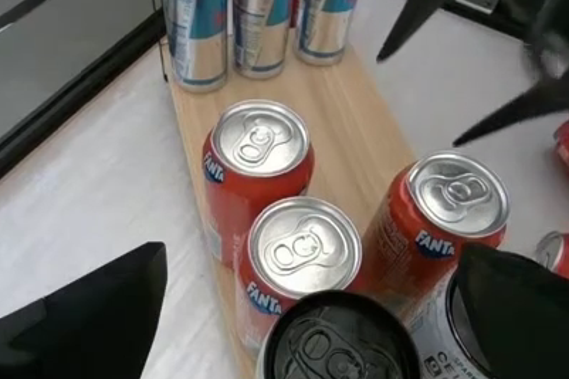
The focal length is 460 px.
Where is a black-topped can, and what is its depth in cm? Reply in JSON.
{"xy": [341, 355], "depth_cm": 15.7}
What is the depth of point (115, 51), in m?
0.50
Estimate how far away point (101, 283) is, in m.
0.08
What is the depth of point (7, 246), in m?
0.38
